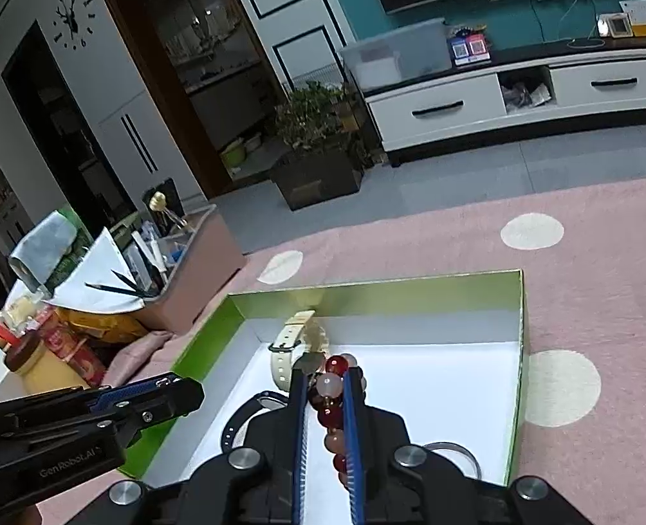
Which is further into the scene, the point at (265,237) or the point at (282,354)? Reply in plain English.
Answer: The point at (265,237).
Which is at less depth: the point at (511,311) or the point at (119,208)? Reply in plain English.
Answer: It's the point at (511,311).
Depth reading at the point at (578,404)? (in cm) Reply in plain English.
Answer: Looks like 21.9 cm.
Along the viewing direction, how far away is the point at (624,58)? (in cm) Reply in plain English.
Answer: 114.2 cm or so.
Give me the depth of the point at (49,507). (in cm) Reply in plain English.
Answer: It's about 31.3 cm away.
